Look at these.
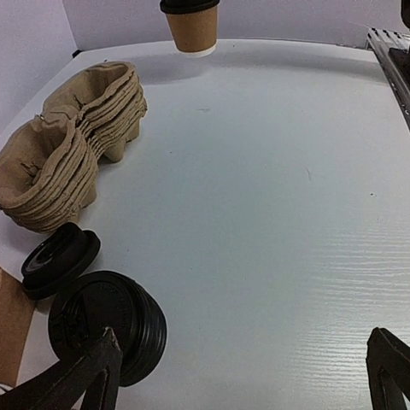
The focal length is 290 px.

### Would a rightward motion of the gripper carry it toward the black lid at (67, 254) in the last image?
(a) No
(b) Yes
a

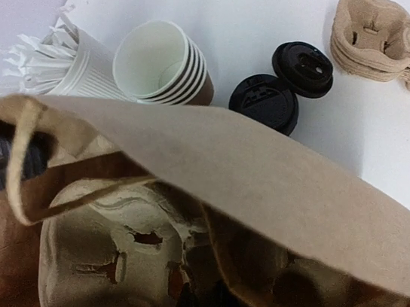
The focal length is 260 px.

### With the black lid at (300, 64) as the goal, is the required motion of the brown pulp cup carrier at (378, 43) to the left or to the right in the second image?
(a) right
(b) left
b

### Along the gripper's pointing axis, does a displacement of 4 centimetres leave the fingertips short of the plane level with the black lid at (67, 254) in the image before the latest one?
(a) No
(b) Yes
b

